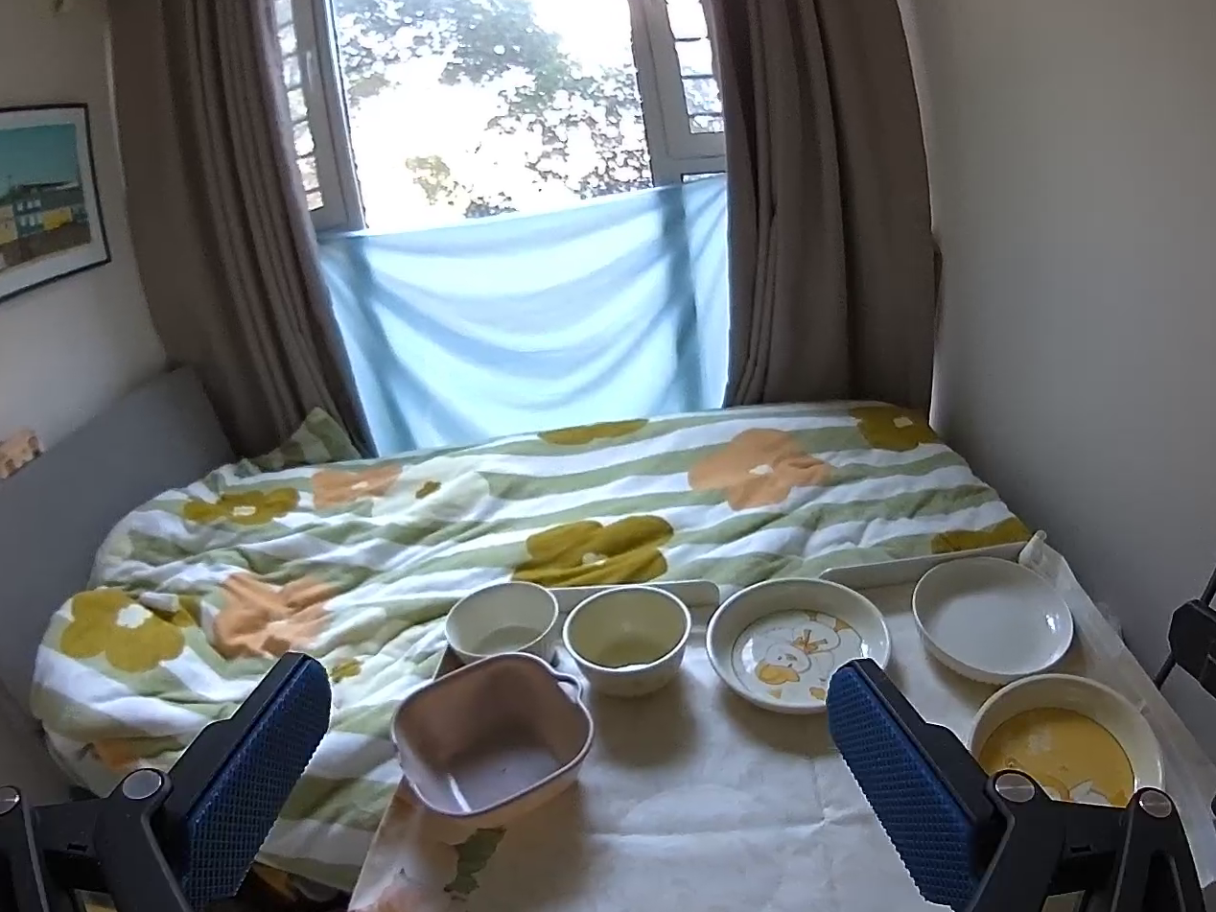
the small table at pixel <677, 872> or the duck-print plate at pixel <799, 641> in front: small table
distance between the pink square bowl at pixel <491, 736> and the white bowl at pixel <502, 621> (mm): 133
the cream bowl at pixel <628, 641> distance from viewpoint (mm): 561
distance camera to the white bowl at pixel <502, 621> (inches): 23.7
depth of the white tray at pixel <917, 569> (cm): 56.1
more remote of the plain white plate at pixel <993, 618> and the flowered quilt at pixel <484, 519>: flowered quilt
